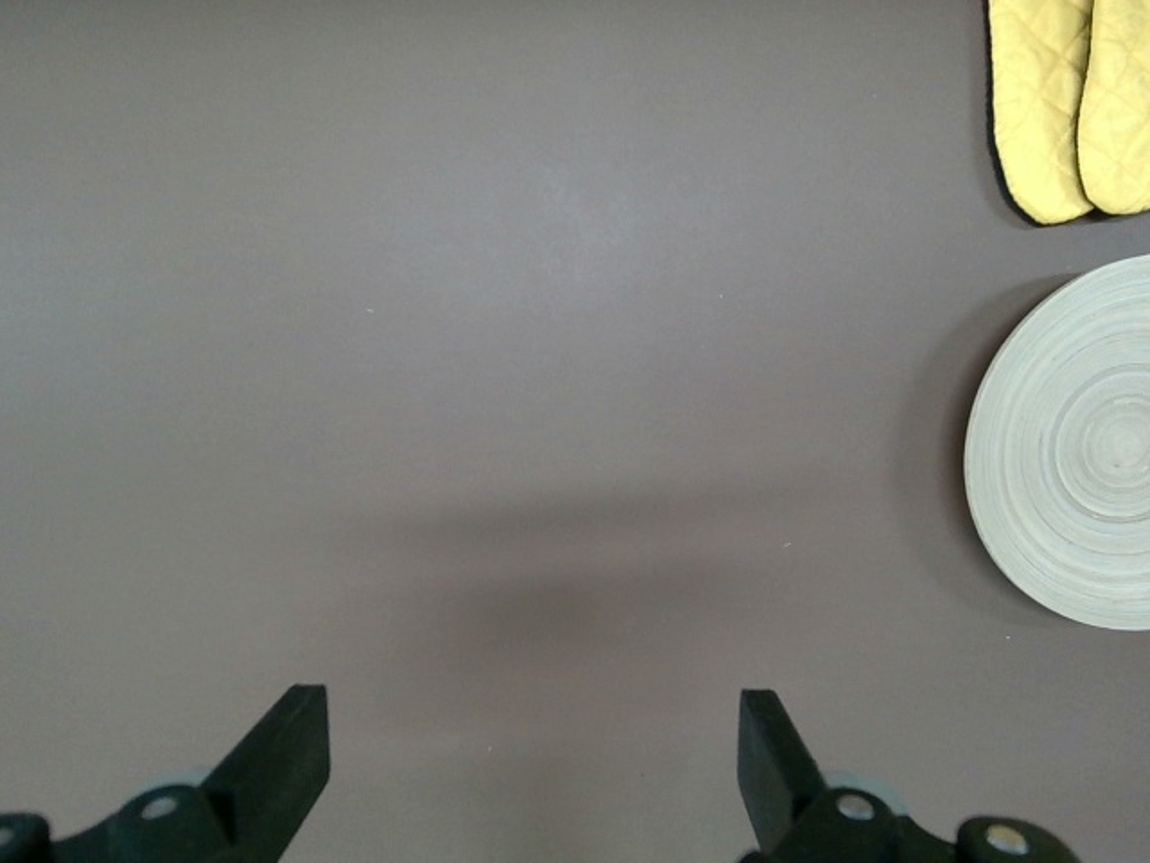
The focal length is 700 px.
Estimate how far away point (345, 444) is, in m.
0.571
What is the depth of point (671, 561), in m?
0.584
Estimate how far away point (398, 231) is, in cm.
54.9
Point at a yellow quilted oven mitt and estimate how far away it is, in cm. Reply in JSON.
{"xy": [1039, 36], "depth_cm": 51.6}
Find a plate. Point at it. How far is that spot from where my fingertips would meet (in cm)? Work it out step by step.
Where the fingertips would meet: at (536, 702), depth: about 16.4 cm
Plate: at (1055, 466), depth: about 55.8 cm
Ahead = object depth - fingertip depth = 55.8 - 16.4 = 39.4 cm
Right of the fingertips: about 39.4 cm
Down from the fingertips: about -4.0 cm
Distance = sqrt(ahead^2 + right^2 + down^2) = sqrt(39.4^2 + 39.4^2 + (-4.0)^2) = 55.9 cm
